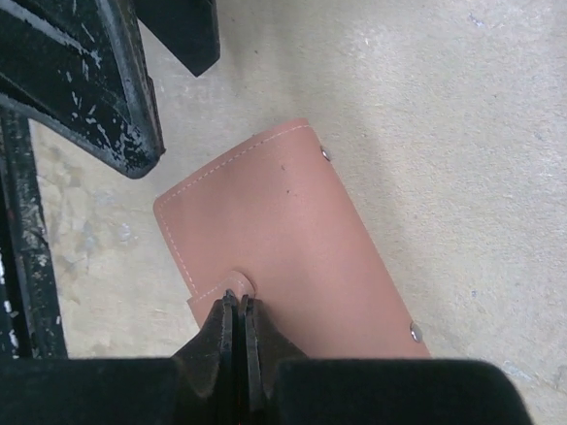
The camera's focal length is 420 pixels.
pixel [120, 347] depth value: 0.24 m.
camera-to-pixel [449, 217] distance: 0.19 m.
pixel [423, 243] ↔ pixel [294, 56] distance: 0.11 m.
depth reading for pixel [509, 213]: 0.19 m.
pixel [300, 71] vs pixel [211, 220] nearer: Pixel [211, 220].
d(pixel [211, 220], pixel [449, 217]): 0.11 m.
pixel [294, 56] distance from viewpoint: 0.20 m.
